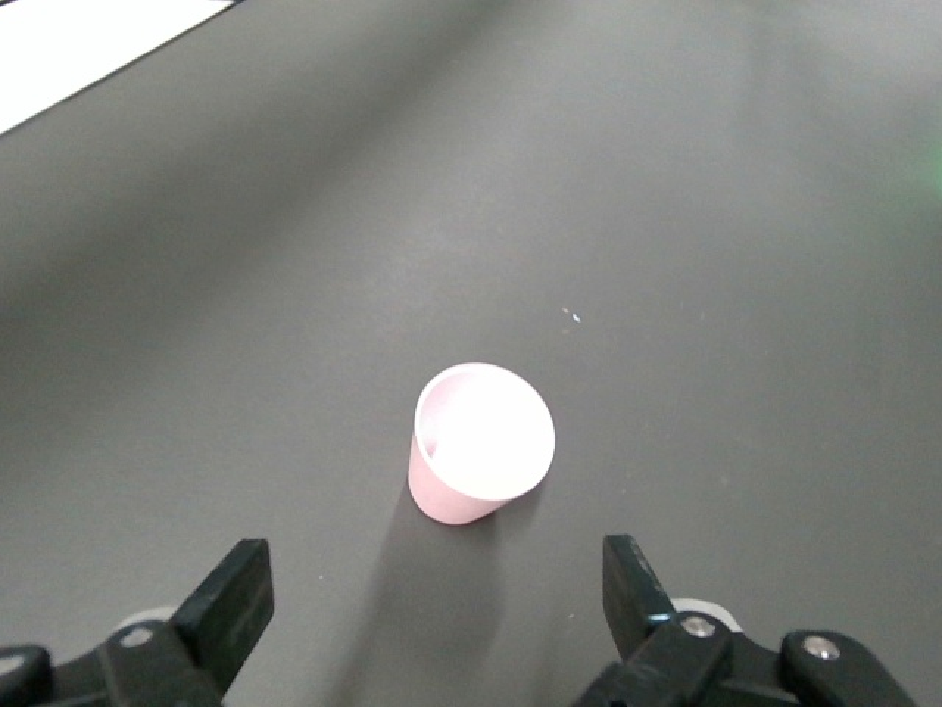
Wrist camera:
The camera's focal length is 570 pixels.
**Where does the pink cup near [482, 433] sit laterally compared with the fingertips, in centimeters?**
It's 1.4 centimeters to the right.

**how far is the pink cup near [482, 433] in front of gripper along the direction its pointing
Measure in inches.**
7.2 inches from the fingertips.

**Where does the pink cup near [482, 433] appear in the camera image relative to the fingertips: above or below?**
In the camera image, the pink cup near [482, 433] is above the fingertips.

